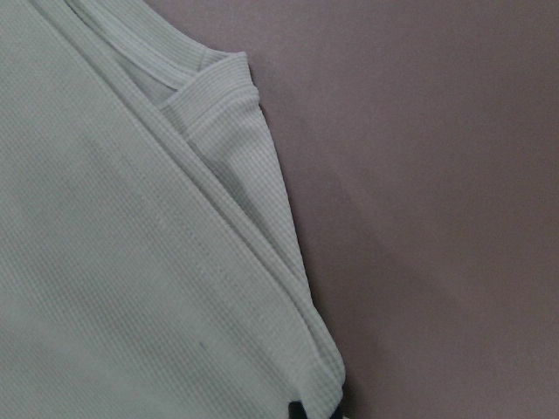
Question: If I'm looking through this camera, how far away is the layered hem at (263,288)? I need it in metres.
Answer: Roughly 0.167 m.

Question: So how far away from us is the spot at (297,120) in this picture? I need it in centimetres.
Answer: That's 18.5 cm.

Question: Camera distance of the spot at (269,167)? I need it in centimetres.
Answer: 18.2 cm, roughly.

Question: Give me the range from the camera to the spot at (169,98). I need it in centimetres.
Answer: Approximately 19.0 cm.

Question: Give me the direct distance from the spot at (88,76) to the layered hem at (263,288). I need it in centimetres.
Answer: I get 12.9 cm.

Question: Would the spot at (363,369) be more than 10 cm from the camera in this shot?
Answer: yes

